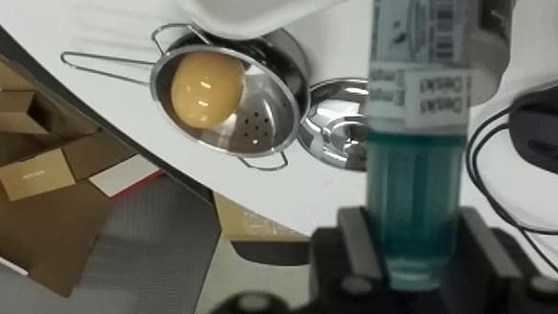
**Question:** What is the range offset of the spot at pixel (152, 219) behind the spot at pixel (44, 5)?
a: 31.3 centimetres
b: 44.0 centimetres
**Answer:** b

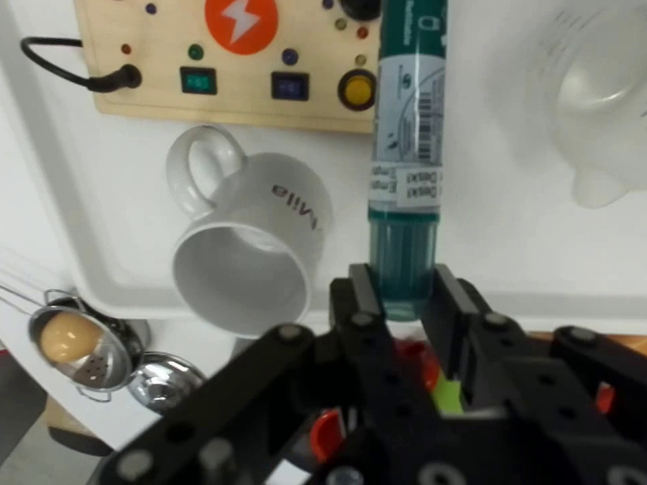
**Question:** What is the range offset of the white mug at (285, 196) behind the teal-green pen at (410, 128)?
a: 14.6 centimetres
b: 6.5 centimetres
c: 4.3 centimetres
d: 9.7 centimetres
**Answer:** a

